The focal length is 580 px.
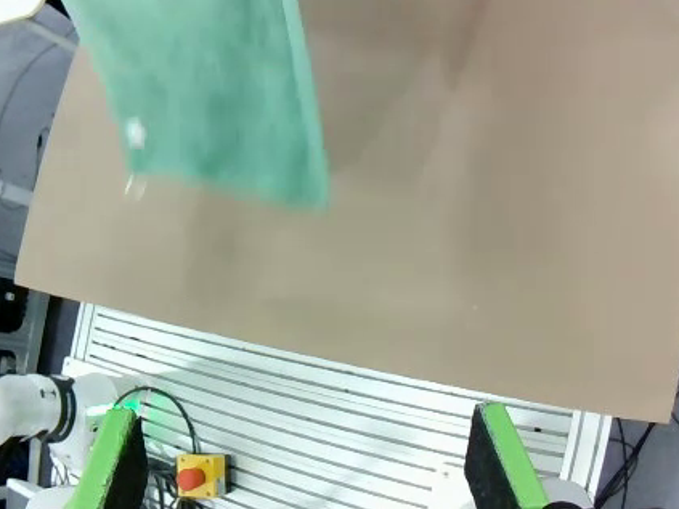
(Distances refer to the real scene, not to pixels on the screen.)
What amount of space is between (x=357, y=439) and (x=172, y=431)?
0.369 meters

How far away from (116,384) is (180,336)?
0.608 feet

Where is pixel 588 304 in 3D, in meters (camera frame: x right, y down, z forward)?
(0.309, 0.060, 0.674)

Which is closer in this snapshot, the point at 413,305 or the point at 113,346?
the point at 413,305

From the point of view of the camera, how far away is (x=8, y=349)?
2.085 meters

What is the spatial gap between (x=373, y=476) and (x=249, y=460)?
226mm

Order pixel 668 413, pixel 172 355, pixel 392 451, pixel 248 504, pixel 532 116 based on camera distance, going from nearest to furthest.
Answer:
1. pixel 668 413
2. pixel 532 116
3. pixel 392 451
4. pixel 248 504
5. pixel 172 355

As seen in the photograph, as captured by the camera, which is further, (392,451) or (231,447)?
(231,447)

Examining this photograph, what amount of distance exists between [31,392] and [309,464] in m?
0.493

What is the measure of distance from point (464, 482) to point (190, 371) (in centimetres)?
53.4

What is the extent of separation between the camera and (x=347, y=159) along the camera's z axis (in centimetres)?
84.1

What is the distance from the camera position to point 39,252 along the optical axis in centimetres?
106.9

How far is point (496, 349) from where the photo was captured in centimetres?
70.6

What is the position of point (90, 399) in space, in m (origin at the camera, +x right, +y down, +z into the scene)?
(-0.472, 0.277, 1.014)

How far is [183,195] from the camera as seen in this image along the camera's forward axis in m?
0.946

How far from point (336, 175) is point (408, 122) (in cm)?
13.0

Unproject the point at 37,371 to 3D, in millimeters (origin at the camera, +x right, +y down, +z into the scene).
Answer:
(-1338, 525, 2308)

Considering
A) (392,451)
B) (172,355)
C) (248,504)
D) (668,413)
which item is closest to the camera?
(668,413)

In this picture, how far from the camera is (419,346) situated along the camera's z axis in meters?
0.746

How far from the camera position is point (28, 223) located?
110.1 centimetres

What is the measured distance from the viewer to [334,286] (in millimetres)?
808

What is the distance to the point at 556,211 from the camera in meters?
0.711

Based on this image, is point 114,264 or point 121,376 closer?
point 114,264
